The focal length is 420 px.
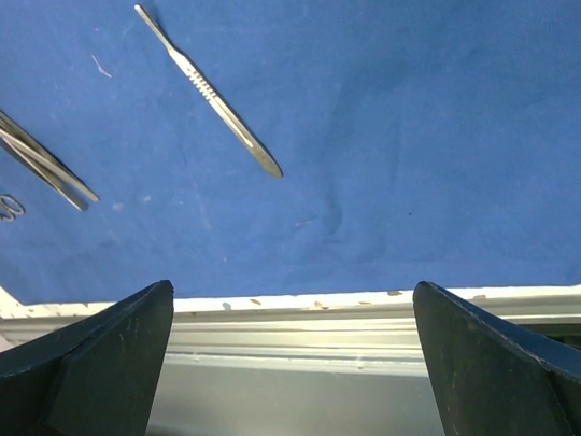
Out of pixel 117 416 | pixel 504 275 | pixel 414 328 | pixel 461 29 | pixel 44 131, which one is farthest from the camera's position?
pixel 414 328

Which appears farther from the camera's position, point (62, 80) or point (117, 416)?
point (62, 80)

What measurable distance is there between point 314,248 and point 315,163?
0.084m

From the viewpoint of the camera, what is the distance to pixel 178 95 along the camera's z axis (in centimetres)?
28.0

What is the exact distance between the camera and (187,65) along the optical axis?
262 mm

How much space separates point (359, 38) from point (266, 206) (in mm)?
147

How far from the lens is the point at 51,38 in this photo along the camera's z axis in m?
0.284

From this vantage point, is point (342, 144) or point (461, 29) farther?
point (342, 144)

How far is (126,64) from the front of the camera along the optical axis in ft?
0.906

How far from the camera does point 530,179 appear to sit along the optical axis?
0.242 meters

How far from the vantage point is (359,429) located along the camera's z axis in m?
0.550

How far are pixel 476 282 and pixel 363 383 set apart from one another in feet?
0.727

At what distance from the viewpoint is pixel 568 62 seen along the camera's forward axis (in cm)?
19.7

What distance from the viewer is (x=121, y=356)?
10.4 cm

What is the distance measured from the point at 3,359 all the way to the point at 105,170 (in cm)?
30.9

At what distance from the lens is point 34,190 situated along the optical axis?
1.383ft

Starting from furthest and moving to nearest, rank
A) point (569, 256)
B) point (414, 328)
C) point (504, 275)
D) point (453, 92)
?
point (414, 328) > point (504, 275) > point (569, 256) > point (453, 92)

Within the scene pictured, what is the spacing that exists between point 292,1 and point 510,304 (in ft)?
0.865

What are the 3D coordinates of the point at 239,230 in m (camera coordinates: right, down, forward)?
(-0.043, 0.011, 0.362)

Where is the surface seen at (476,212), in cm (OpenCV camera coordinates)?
(11.9, -0.3, 27.0)

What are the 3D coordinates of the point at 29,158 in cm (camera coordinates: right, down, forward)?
(-23.1, -5.2, 37.8)

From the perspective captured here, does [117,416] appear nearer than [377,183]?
Yes

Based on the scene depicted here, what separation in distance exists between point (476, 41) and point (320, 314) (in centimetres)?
28.2
